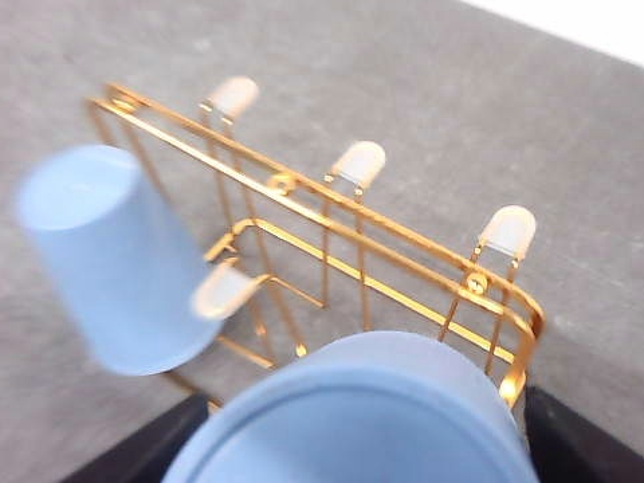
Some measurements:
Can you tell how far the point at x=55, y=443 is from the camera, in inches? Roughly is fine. 15 inches.
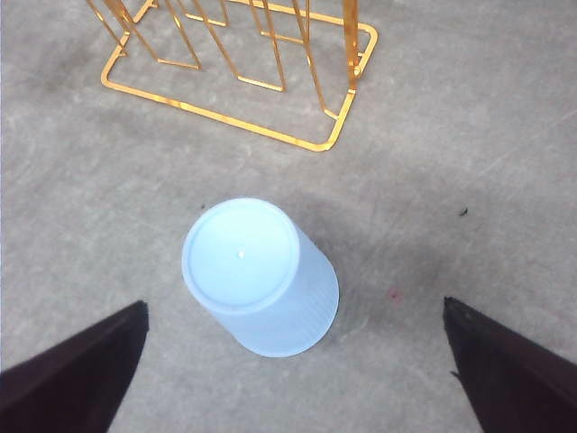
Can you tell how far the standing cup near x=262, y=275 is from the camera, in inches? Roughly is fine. 7 inches.
